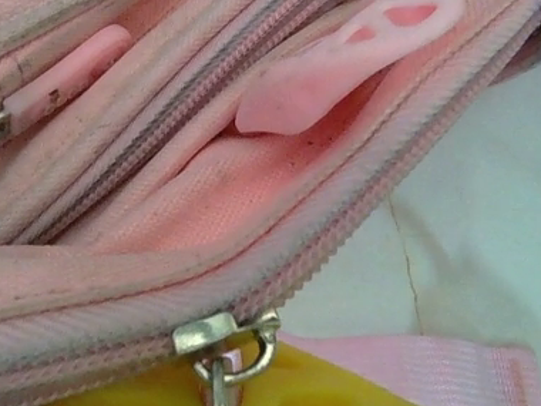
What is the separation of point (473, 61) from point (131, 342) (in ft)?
0.202

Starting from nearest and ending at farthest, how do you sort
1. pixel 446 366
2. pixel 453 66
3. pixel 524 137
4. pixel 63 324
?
pixel 63 324 < pixel 453 66 < pixel 446 366 < pixel 524 137

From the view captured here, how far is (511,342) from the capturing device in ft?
0.654

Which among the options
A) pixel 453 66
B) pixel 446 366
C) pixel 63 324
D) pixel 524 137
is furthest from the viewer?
pixel 524 137

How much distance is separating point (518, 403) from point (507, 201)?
0.071m

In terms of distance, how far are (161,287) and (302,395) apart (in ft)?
0.078

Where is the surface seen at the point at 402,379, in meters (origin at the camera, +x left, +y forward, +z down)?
(-0.041, 0.187, 0.056)

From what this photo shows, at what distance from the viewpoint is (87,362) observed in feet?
0.217

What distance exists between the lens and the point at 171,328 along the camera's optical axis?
0.066m

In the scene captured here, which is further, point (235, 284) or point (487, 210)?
point (487, 210)

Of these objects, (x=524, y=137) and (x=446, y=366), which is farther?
(x=524, y=137)

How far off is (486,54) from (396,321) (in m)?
0.126

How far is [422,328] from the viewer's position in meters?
0.195

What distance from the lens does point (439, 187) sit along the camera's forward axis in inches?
8.53

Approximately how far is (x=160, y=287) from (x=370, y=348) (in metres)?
0.135

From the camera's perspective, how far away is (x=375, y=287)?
197 millimetres

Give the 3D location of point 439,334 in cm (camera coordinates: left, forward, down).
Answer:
(-5.5, 19.6, 4.3)

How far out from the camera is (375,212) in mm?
209

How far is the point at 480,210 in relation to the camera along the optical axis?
21.7 centimetres

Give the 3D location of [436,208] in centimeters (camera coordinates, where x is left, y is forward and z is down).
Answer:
(-6.0, 21.3, 0.2)

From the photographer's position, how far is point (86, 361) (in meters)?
0.066
